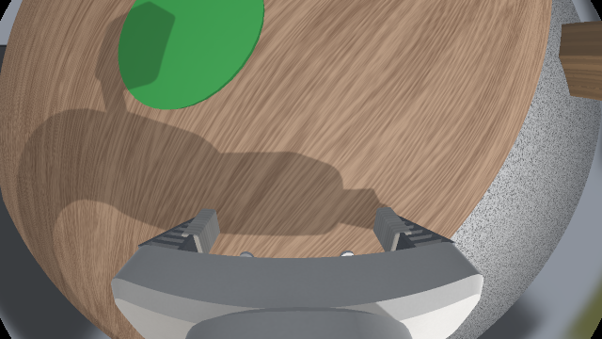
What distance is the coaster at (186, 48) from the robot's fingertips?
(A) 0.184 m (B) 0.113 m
B
